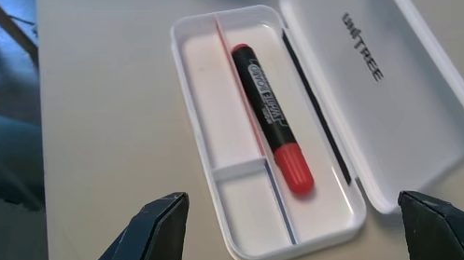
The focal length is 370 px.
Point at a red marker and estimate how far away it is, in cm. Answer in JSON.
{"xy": [287, 152], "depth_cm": 23.4}
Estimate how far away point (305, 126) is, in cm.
25.5
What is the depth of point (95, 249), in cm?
21.4
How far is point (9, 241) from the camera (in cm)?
89.6
